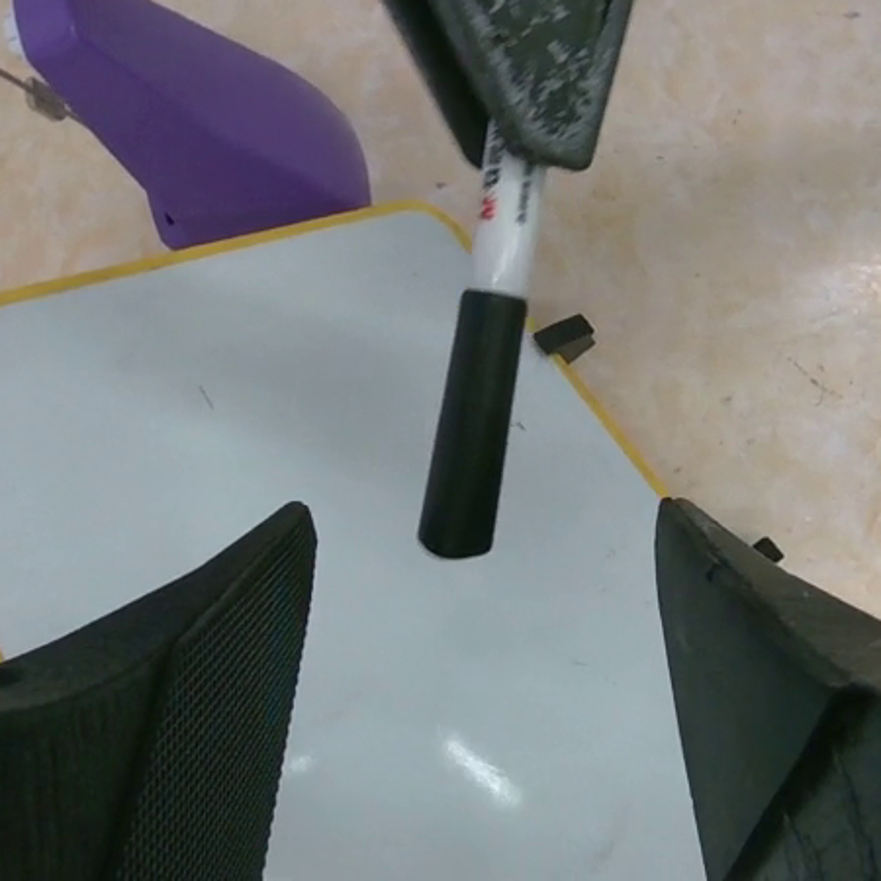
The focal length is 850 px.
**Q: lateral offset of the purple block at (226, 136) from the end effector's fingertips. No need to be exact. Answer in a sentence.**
The lateral move that lines the hand up with the purple block at (226, 136) is 12 centimetres to the left.

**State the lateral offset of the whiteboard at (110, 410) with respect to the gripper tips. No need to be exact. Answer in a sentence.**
The arm's lateral step to align the jaws with the whiteboard is 14 centimetres to the left.

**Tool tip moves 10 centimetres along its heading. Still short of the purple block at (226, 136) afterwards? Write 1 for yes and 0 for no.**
1

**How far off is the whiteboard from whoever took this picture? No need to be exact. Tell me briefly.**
The depth of the whiteboard is 31 centimetres.

